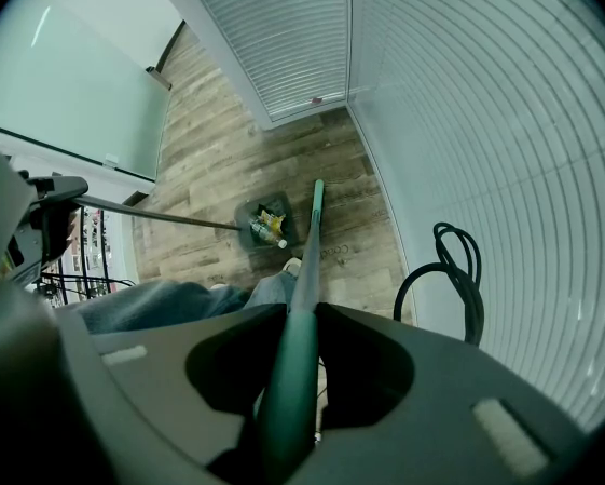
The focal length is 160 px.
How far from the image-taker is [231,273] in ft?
2.676

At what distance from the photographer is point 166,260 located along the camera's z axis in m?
0.909

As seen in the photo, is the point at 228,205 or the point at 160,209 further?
the point at 160,209

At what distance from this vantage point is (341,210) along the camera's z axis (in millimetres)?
712

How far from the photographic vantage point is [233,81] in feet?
1.414

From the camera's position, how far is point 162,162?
36.20 inches

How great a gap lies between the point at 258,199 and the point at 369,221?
541 millimetres

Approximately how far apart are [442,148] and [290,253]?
67.1 centimetres

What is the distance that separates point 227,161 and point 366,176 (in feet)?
2.467

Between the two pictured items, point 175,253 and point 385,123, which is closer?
point 385,123

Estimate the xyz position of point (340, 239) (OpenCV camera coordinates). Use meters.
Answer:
(0.168, -0.013, 0.716)

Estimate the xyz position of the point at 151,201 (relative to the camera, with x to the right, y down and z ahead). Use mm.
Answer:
(-1126, -281, 938)

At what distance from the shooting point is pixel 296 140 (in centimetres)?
74.2

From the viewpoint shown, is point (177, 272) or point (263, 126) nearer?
point (263, 126)

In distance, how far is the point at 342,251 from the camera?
28.20 inches

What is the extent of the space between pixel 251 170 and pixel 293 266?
53.7 centimetres

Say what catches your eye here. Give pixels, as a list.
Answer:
- black cable [449, 268]

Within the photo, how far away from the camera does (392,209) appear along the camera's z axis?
646 millimetres
